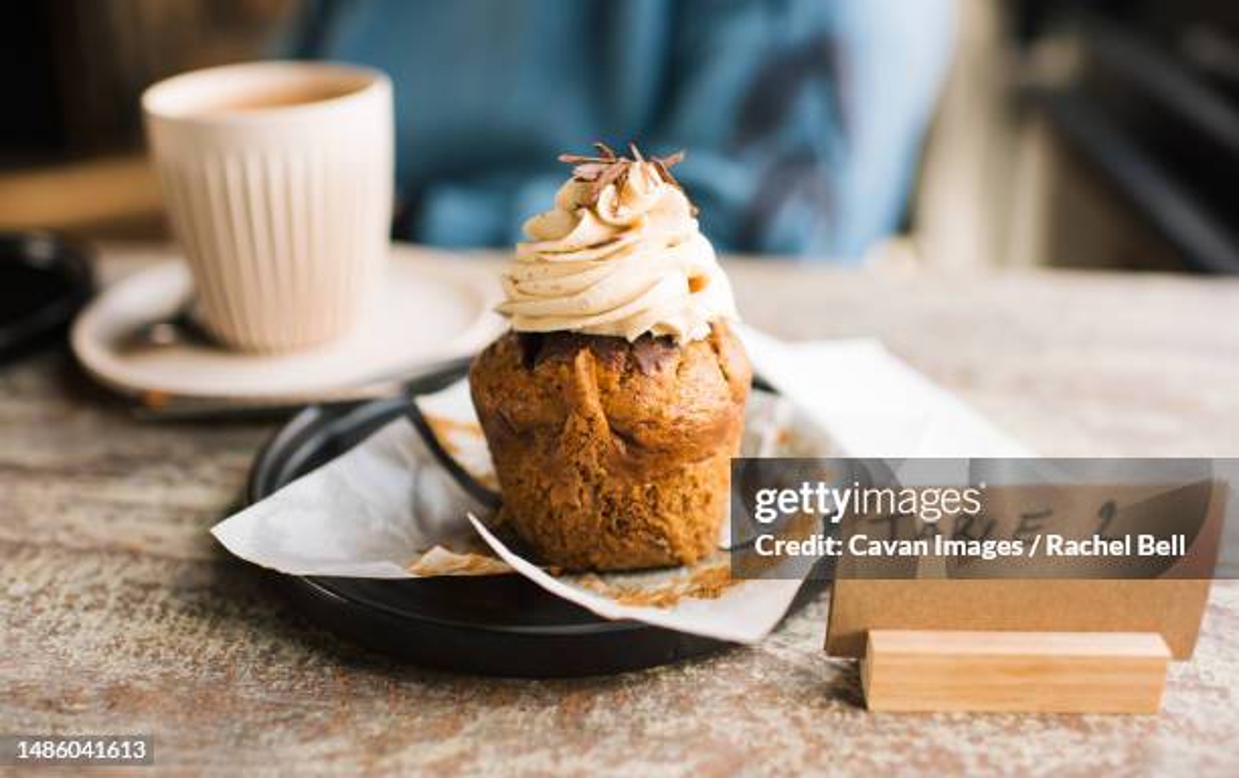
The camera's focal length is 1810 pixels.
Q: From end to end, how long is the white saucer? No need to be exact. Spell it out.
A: Fourteen centimetres.
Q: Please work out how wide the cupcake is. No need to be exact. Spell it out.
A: Seven centimetres.
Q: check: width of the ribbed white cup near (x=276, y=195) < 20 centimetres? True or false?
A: True.
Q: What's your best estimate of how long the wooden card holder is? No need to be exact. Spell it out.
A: Seven centimetres.
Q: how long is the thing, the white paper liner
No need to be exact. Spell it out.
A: Twenty-one centimetres.
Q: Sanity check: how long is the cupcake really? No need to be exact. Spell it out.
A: Eleven centimetres.
